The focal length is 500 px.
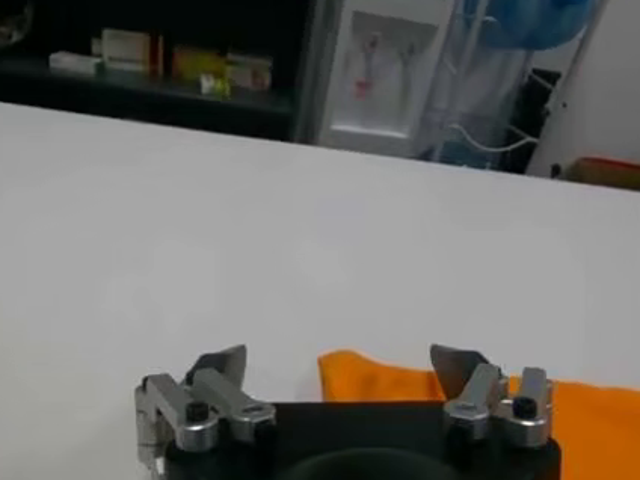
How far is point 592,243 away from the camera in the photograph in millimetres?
383

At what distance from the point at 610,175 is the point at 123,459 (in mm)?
2212

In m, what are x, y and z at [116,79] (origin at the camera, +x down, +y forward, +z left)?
(-0.473, 1.453, 0.598)

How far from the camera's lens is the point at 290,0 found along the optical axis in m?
1.562

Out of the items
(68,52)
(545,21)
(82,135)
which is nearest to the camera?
(82,135)

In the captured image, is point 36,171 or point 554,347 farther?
point 36,171

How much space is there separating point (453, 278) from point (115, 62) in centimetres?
150.3

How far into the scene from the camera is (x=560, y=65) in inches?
70.21

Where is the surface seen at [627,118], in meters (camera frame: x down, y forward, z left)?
(-0.477, 1.929, -1.208)

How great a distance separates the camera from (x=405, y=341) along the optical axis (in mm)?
254

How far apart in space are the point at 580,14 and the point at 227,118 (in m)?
1.106

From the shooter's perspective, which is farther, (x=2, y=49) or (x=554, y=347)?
(x=2, y=49)

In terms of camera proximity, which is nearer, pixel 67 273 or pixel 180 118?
pixel 67 273

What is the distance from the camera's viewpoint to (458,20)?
1.448m

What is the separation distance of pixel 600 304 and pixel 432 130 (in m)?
1.523

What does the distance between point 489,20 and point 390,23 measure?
31.7cm

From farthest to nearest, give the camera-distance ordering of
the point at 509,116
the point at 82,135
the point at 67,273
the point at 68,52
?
1. the point at 509,116
2. the point at 68,52
3. the point at 82,135
4. the point at 67,273

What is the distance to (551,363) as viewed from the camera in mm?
259

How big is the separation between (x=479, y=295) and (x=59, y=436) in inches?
8.98

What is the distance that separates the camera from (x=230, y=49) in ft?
5.328

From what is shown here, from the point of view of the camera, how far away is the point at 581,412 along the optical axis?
0.763ft

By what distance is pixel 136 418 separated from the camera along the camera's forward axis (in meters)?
0.191

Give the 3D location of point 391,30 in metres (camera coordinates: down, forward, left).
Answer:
(-0.562, 1.328, -0.193)
